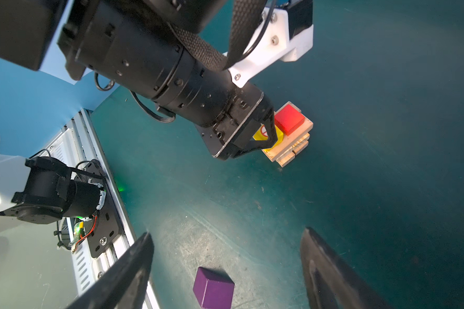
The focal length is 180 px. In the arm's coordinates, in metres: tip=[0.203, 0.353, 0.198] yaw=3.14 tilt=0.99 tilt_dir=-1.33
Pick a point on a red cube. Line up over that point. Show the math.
Red cube: pixel (290, 118)
Spot straight below the gripper: (261, 237)
Offset right in the picture ~ 0.063 m
Offset up in the picture ~ 0.136 m
Picture right, in the arm's axes = (cos(yaw), sin(yaw)) = (cos(3.14), sin(3.14)) = (-1.000, 0.002)
Picture up, in the arm's axes = (-sin(yaw), cos(yaw)) = (-0.002, -1.000)
Move = offset right * picture right + offset up * picture up = 0.063 * (-1.000, 0.002) + 0.136 * (-0.002, -1.000) = (-0.063, -0.136) m
Target = tip + move = (0.203, 0.353) + (-0.063, -0.136) = (0.140, 0.217) m
Distance to move = sqrt((-0.063)**2 + (-0.136)**2) = 0.150 m
Lined up to begin with (within 0.02 m)? 0.150 >= 0.02, so no
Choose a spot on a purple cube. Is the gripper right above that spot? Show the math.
Purple cube: pixel (213, 288)
Spot straight below the gripper: (261, 237)
Offset right in the picture ~ -0.063 m
Offset up in the picture ~ -0.053 m
Picture right, in the arm's axes = (cos(yaw), sin(yaw)) = (cos(3.14), sin(3.14)) = (-1.000, 0.002)
Picture up, in the arm's axes = (-sin(yaw), cos(yaw)) = (-0.002, -1.000)
Move = offset right * picture right + offset up * picture up = -0.063 * (-1.000, 0.002) + (-0.053) * (-0.002, -1.000) = (0.063, 0.053) m
Target = tip + move = (0.203, 0.353) + (0.063, 0.053) = (0.266, 0.406) m
Distance to move = sqrt(0.063**2 + 0.053**2) = 0.082 m
Lined up (within 0.02 m)? 0.082 >= 0.02, so no
